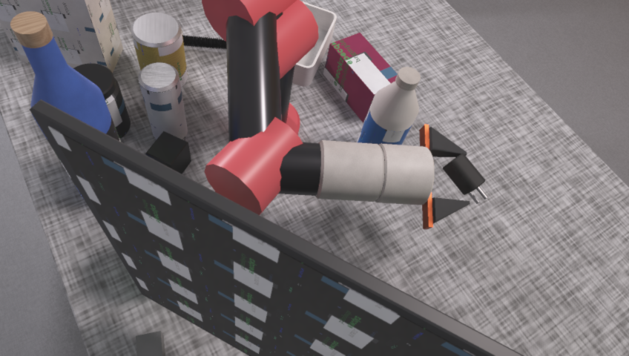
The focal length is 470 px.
A string stretched from the can at (163, 99) to the bottle at (392, 110) would measure 0.312 m.
The box at (357, 72) appears at a camera distance of 0.763 m.
The camera is separated from the bottle at (392, 110) by 0.634 m.
distance from the block at (170, 152) to the box at (357, 72) is roughly 0.322 m
The distance from the spot at (154, 87) to the spot at (238, 303) is 0.377 m.
Of the two, the spot at (154, 87) and the spot at (238, 303), the one nearest the camera is the spot at (238, 303).
